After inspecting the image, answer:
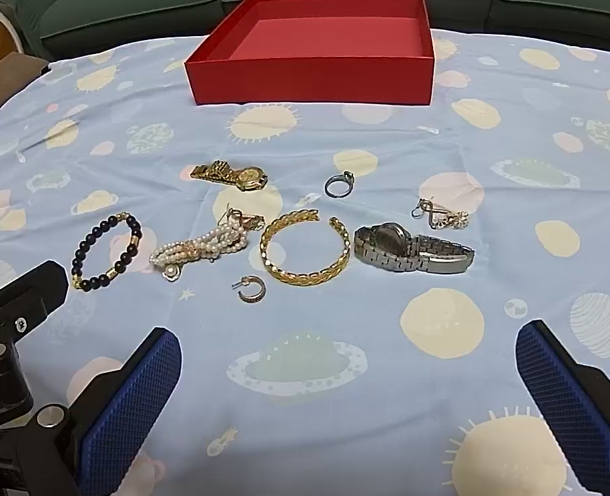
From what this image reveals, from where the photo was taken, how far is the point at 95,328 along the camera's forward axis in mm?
246

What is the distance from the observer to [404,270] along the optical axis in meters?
0.24

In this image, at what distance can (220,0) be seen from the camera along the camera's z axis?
3.024 feet

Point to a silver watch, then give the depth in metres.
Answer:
(412, 248), 0.242 metres

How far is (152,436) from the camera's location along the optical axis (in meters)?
0.20

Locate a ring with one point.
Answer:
(338, 184)

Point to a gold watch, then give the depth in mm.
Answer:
(231, 175), 319 mm

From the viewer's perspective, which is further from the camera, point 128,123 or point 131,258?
point 128,123

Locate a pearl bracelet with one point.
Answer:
(201, 249)

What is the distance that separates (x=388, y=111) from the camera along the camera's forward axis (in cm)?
35.2

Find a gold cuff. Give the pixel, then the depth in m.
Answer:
(305, 248), 0.268 m

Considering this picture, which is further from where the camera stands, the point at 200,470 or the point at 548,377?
the point at 200,470

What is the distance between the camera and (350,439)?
188mm

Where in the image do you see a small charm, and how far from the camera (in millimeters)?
(442, 215), 269 millimeters

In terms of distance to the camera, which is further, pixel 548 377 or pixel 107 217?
pixel 107 217

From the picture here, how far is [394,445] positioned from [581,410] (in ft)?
0.43

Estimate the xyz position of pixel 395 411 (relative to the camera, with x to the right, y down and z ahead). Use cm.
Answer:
(4.4, 8.4, 19.4)

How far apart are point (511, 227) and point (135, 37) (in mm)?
1170

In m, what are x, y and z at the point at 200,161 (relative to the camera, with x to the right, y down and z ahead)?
(-0.090, -0.072, 0.338)

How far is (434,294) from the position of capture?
0.763 feet

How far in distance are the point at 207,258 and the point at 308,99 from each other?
0.19 meters

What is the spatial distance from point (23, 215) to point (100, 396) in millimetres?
321

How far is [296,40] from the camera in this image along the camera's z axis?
47.3cm
